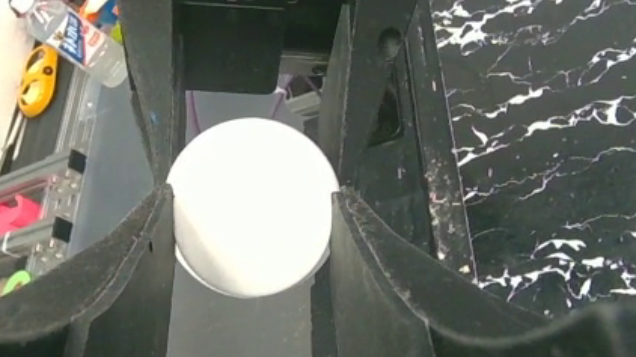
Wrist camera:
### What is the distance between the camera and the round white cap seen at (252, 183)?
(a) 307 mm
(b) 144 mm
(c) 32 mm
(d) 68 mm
b

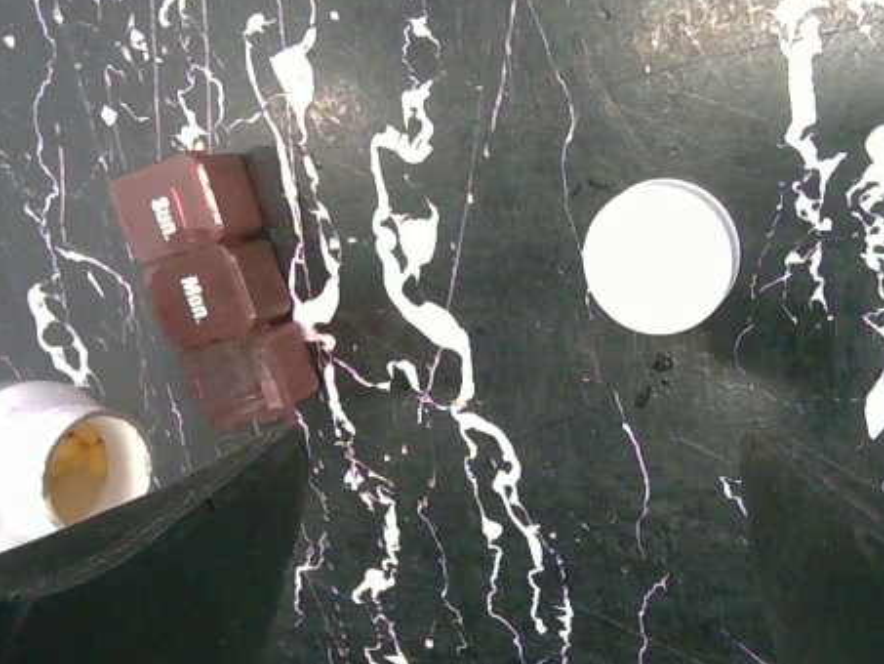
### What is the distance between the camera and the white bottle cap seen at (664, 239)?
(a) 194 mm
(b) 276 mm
a

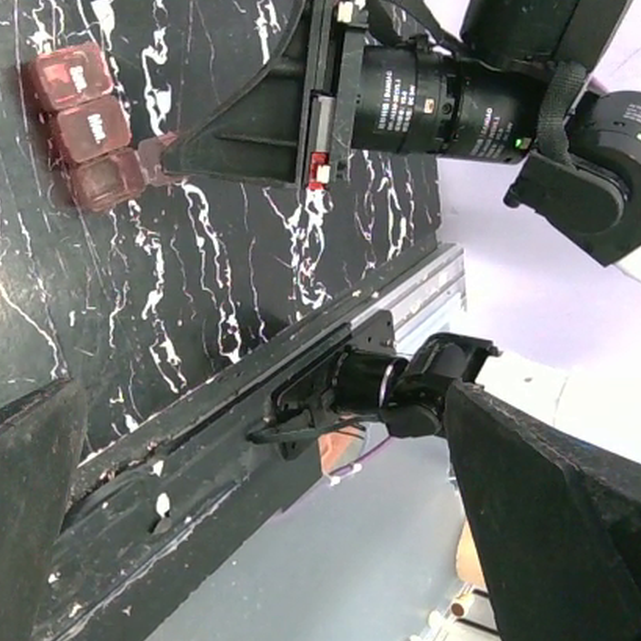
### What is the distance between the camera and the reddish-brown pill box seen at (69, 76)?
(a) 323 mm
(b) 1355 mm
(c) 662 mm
a

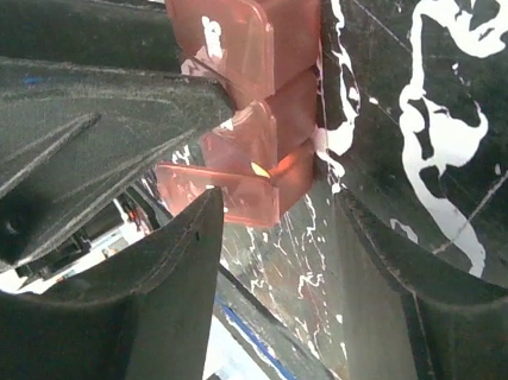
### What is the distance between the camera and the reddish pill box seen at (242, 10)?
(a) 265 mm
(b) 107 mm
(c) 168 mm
b

